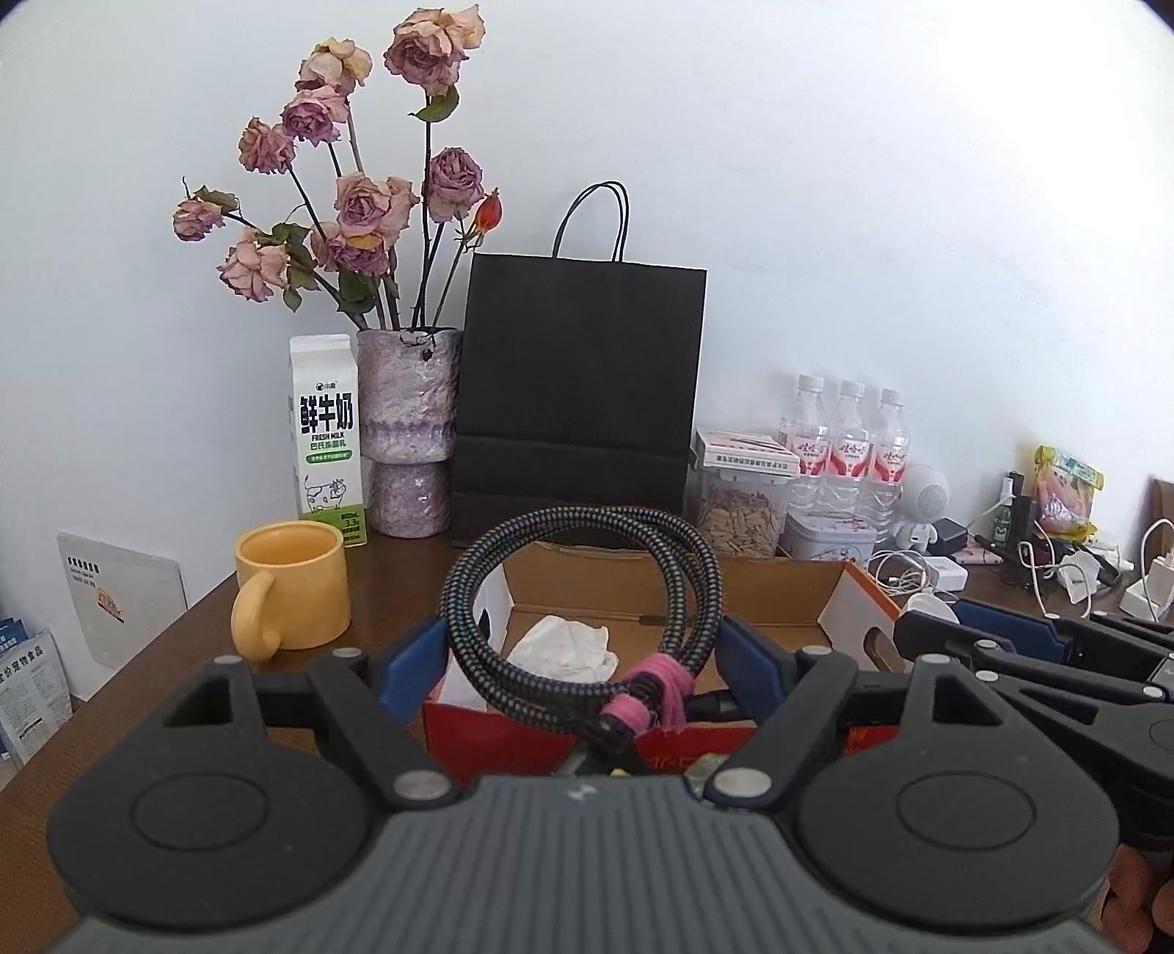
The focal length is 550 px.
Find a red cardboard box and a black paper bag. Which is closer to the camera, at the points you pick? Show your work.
Red cardboard box: at (800, 604), depth ≈ 48.0 cm
Black paper bag: at (580, 356), depth ≈ 56.6 cm
Depths: 48.0 < 56.6
Closer to the camera: red cardboard box
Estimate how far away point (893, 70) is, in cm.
52.9
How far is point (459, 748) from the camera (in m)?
0.258
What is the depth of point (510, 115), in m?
0.580
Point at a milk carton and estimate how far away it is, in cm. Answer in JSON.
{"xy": [323, 402], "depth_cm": 52.4}
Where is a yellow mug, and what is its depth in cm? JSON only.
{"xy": [291, 568], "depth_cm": 36.5}
